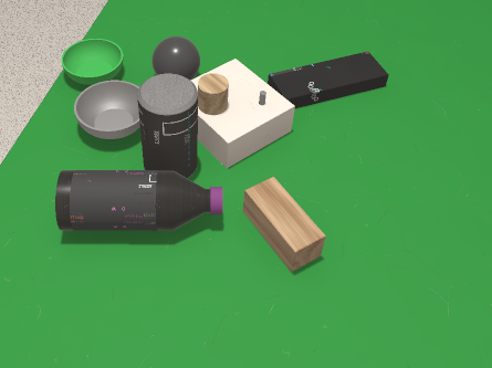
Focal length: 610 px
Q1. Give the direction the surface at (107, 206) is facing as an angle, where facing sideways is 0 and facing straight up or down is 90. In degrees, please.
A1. 42

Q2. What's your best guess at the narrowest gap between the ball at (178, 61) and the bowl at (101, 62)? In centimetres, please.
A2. 4.2

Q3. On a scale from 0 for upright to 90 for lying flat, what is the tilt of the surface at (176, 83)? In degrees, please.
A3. 90

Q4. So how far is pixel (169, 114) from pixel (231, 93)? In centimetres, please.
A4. 15.3

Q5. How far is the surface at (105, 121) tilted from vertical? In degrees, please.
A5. 90

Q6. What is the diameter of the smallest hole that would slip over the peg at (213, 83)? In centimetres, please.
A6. 3.7

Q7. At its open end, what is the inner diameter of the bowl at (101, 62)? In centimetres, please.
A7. 8.1

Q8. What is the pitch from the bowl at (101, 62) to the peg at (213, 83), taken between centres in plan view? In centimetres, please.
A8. 20.1

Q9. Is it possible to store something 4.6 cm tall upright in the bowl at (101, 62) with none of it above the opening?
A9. No.

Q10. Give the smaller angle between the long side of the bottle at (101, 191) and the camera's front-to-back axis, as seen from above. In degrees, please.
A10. 82

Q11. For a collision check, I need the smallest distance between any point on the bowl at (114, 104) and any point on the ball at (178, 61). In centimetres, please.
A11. 4.1

